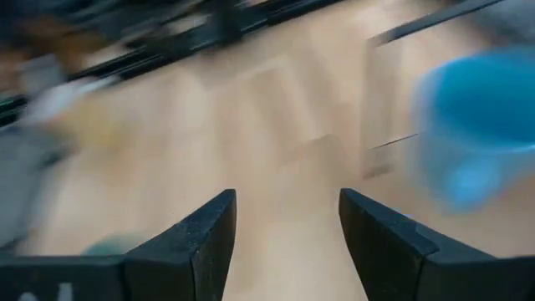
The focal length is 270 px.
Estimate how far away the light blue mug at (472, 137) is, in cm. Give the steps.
True size ≈ 13.0 cm
Edge pixels: (472, 56), (472, 209)
Apparent size = 209 - 56 = 153 px
Depth = focal length * true size / apparent size = 270 * 13.0 / 153 = 22.9 cm
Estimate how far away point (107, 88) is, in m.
0.577
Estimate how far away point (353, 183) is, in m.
0.322
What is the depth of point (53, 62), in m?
0.573
